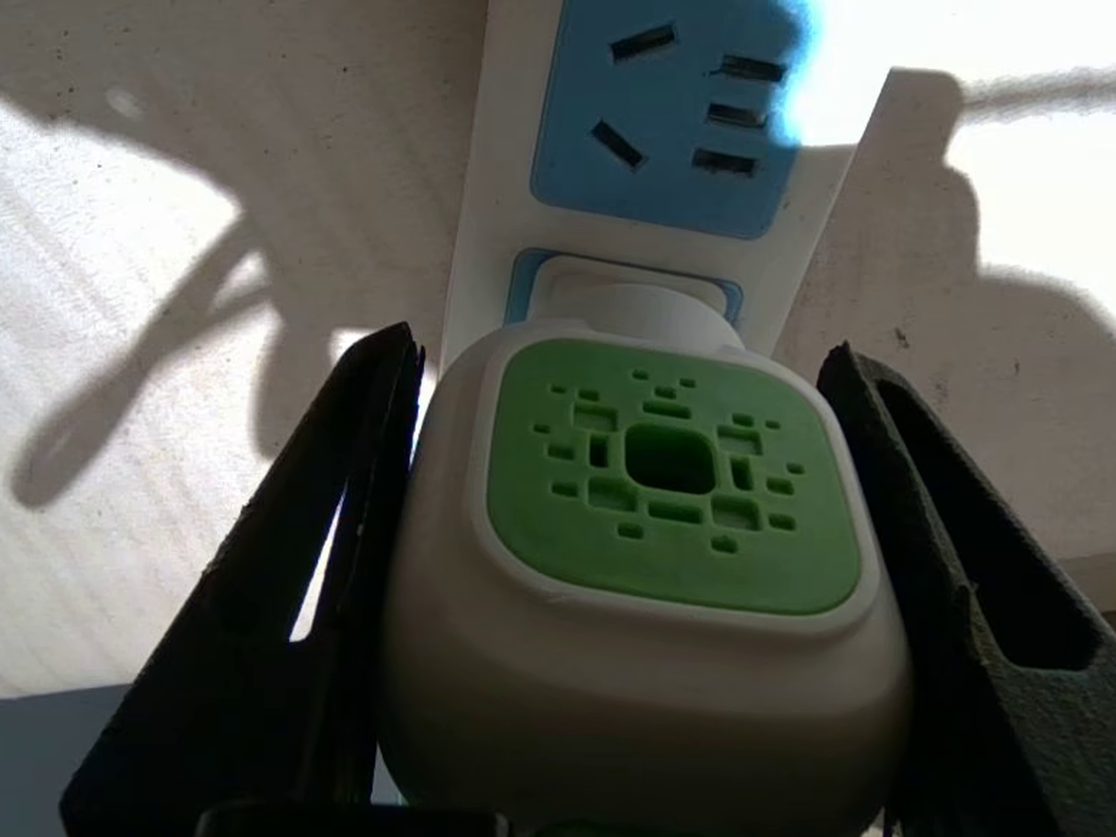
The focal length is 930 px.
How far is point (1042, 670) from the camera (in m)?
0.076
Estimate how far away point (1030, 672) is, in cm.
7.1
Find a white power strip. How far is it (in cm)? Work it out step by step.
Pixel: (516, 219)
Edges: (478, 104), (848, 154)
Apparent size = √((848 − 478)² + (154 − 104)²) = 373 px
True size ≈ 5.0 cm
Depth = focal length × true size / apparent size = 930 × 5.0 / 373 = 12.5 cm
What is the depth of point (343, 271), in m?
0.173
